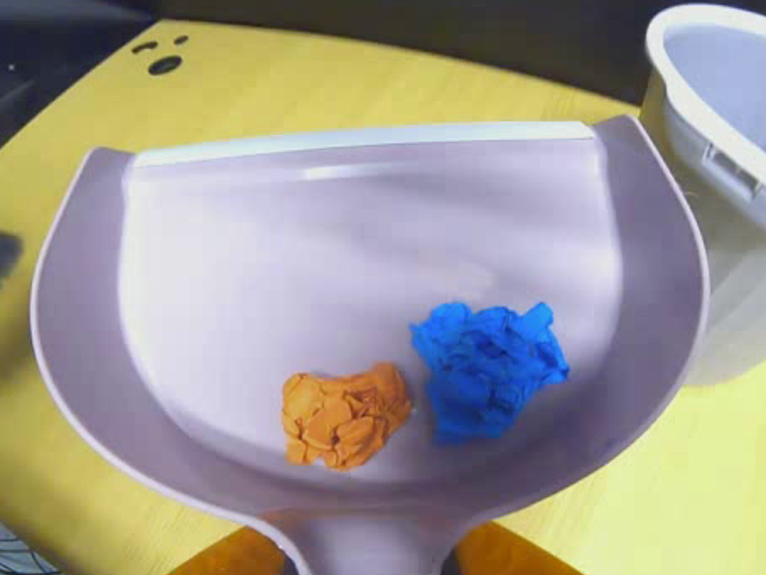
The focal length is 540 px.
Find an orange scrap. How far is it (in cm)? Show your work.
Location: (345, 412)
Endpoints: (283, 426), (410, 410)
Span in the image = √((410 − 283)² + (426 − 410)²) = 128 px
Real span ≈ 3.5 cm
Distance from the camera = focal length × real span ÷ span in the image = 540 × 3.5 ÷ 128 = 14.8 cm
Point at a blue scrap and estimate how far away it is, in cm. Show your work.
Location: (488, 349)
Endpoints: (429, 380), (561, 350)
Span in the image = √((561 − 429)² + (380 − 350)²) = 135 px
Real span ≈ 3.8 cm
Distance from the camera = focal length × real span ÷ span in the image = 540 × 3.8 ÷ 135 = 15.2 cm
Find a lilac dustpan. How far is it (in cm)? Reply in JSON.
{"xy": [248, 265], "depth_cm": 16.1}
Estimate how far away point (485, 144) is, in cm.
16.2
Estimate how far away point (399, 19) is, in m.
0.580
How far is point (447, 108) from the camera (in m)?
0.548
